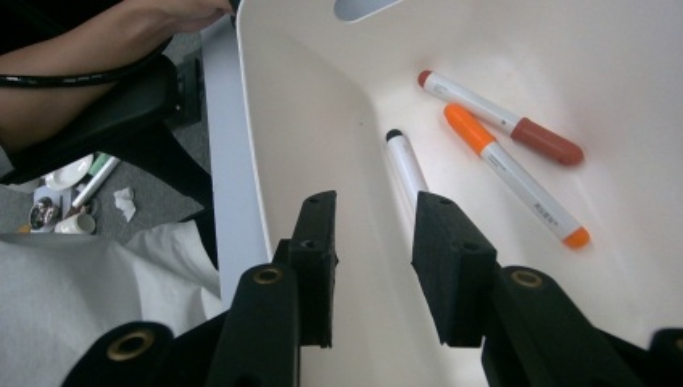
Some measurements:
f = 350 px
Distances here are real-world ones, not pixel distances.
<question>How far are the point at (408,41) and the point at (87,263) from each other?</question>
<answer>380 mm.</answer>
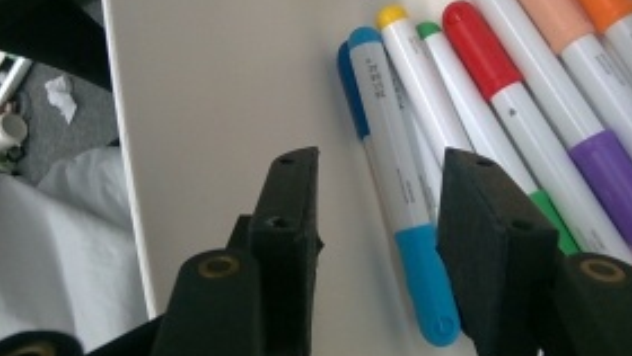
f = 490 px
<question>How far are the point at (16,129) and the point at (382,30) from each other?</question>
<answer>1439 mm.</answer>
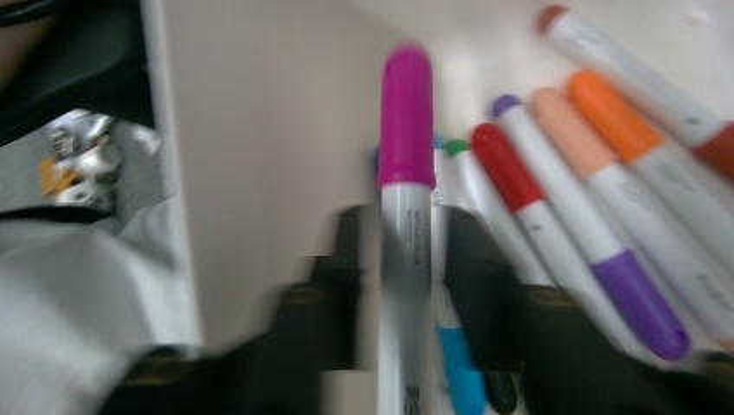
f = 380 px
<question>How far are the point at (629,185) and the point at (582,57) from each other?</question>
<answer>60 mm.</answer>
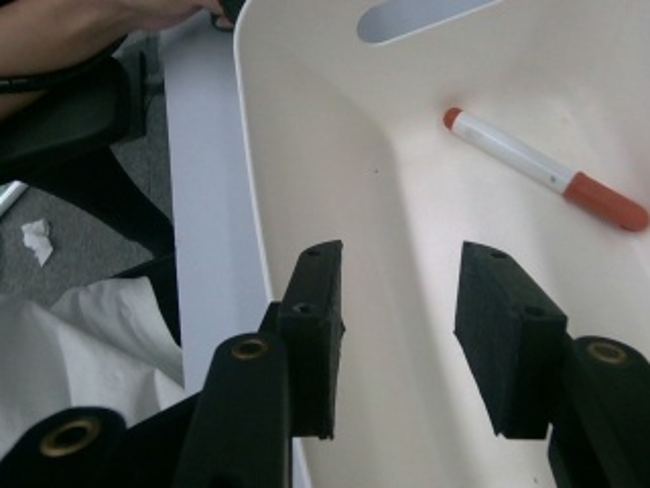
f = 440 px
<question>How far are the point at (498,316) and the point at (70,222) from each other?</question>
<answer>1421 mm.</answer>
